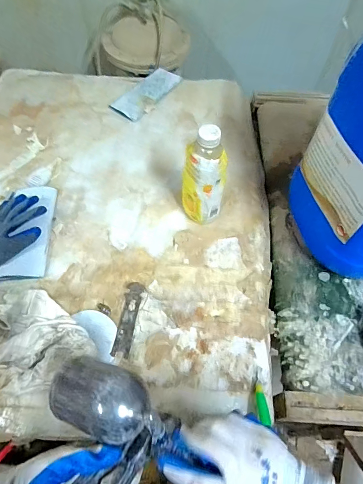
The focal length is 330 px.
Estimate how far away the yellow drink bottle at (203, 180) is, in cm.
64.3
